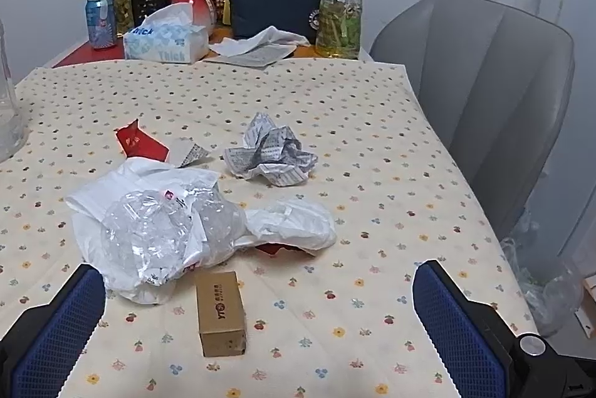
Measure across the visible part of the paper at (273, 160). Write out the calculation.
Physical span ≈ 6.9 cm
Opposite edges: (244, 135), (299, 183)
Span in pixels = √((299 − 244)² + (183 − 135)²) = 73 px
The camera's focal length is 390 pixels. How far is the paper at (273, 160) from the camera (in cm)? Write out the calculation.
Distance = focal length × physical span ÷ span in pixels = 390 × 6.9 ÷ 73 = 36.9 cm
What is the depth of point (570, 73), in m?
0.487
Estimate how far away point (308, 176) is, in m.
0.379
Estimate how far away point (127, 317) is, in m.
0.238
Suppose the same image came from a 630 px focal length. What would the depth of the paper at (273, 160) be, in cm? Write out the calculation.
Distance = focal length × physical span ÷ span in pixels = 630 × 6.9 ÷ 73 = 59.5 cm
